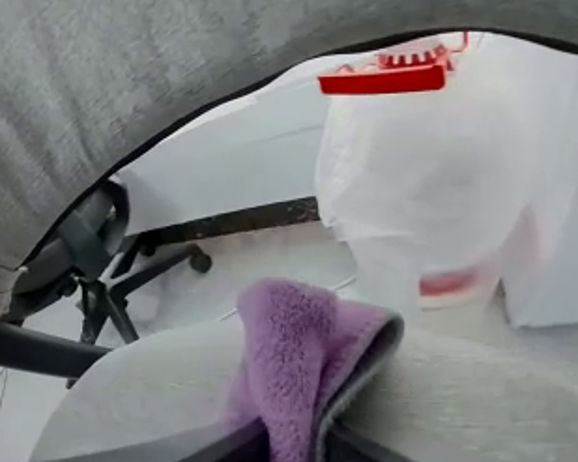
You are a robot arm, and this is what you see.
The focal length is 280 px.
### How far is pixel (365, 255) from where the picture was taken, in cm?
The depth is 39.5 cm.

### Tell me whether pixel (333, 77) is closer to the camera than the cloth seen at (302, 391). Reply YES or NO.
NO

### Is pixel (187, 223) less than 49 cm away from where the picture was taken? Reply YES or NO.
NO

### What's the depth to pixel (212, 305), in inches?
Looks like 31.8 in.

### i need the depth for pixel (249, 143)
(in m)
The camera is 0.690 m from pixel (249, 143).

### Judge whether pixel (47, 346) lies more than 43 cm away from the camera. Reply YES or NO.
NO

